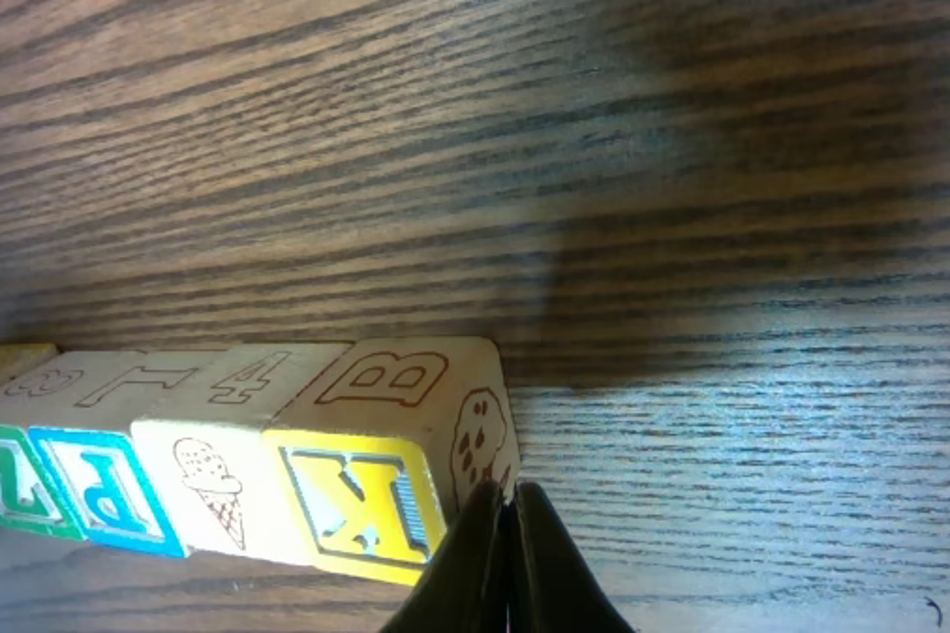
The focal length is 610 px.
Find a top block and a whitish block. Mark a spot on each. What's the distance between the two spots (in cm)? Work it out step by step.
Top block: pixel (391, 434), depth ≈ 8.5 cm
Whitish block: pixel (196, 436), depth ≈ 9.8 cm
Offset across the image ≈ 3.4 cm
Depth offset = 9.8 − 8.5 = 1.3 cm
Total distance = √(offset across the image² + depth offset²) = √(3.4² + 1.3²) = 3.6 cm
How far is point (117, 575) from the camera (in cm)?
19.7
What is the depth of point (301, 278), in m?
0.118
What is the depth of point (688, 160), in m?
0.086
